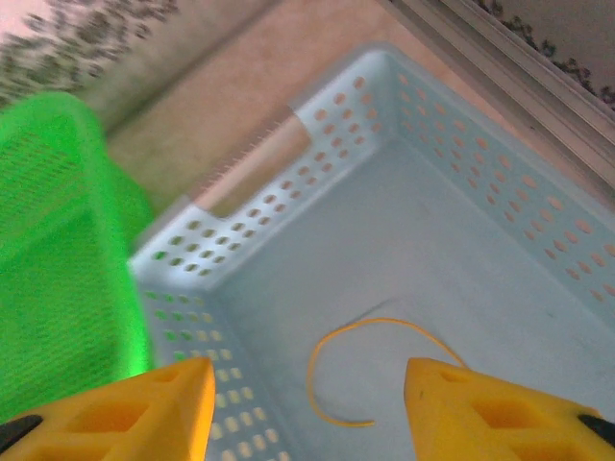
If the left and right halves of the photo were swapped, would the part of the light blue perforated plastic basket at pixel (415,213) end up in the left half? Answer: Yes
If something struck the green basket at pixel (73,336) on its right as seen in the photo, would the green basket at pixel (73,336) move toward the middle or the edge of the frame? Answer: The edge
